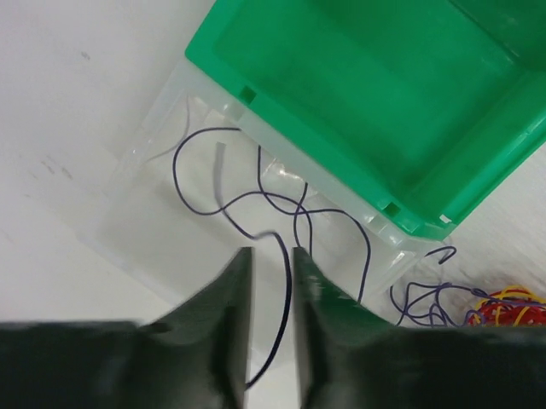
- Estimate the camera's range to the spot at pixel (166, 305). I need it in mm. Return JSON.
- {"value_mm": 316}
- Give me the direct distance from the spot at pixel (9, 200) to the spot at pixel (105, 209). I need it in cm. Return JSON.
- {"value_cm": 15.8}
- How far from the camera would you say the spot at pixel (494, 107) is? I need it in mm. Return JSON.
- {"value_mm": 225}
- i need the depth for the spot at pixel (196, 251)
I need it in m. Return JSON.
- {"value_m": 0.293}
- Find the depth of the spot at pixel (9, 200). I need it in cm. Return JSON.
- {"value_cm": 30.2}
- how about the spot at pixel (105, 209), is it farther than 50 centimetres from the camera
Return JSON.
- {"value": false}
